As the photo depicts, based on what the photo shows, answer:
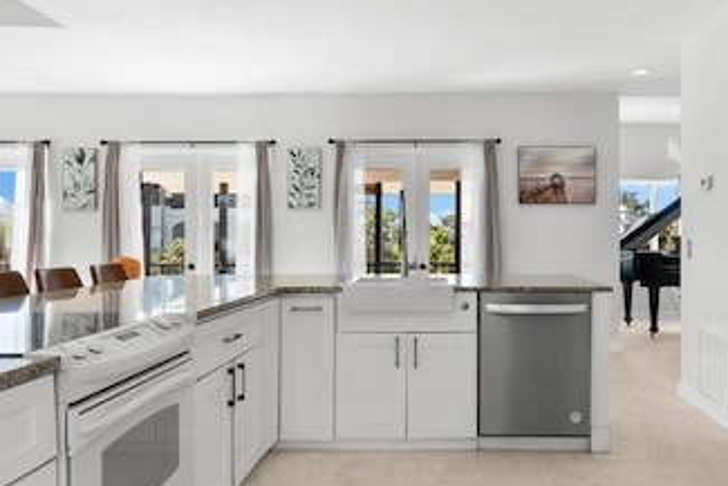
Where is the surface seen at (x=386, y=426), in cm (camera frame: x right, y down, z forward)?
(13, 101, 373)

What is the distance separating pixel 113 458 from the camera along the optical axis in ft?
6.02

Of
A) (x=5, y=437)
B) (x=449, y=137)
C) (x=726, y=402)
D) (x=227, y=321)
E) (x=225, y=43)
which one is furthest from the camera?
(x=449, y=137)

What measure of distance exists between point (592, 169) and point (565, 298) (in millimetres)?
3819

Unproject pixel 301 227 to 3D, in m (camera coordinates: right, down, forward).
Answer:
(-0.65, -0.17, 7.31)

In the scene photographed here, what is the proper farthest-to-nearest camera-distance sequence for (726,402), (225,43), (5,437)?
(225,43)
(726,402)
(5,437)

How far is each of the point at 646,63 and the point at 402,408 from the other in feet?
12.3

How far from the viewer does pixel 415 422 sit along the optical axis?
372 cm

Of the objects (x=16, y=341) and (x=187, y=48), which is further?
(x=187, y=48)

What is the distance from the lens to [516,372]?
3.64m

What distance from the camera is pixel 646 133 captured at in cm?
953

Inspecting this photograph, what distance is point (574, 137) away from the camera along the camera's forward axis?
7034mm

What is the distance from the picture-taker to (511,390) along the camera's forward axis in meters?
3.65

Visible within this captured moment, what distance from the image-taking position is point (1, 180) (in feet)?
25.0

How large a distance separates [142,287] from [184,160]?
13.8ft

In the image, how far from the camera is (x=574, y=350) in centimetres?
360

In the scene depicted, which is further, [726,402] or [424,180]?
[424,180]

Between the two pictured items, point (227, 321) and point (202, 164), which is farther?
point (202, 164)

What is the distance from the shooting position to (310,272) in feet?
24.0

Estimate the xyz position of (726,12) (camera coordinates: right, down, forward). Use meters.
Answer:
(2.28, -1.44, 4.08)

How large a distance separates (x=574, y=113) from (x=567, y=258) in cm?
155

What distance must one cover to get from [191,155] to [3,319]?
17.8 feet

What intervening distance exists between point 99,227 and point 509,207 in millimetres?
4391
